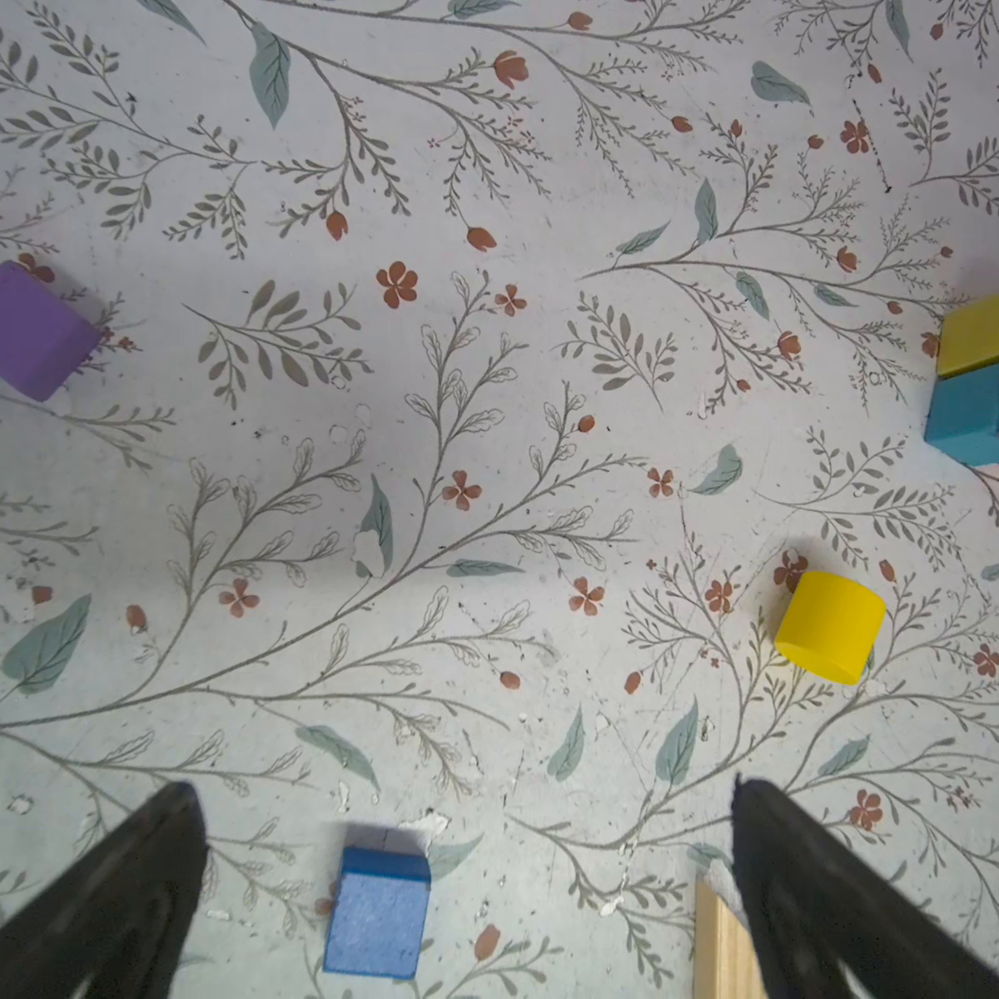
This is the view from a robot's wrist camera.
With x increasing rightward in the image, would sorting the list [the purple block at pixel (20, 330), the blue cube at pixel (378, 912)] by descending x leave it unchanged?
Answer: No
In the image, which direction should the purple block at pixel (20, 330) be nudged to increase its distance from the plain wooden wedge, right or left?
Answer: Left
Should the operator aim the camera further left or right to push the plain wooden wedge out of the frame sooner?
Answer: Left
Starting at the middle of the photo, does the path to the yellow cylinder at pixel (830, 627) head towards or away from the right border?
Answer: Towards
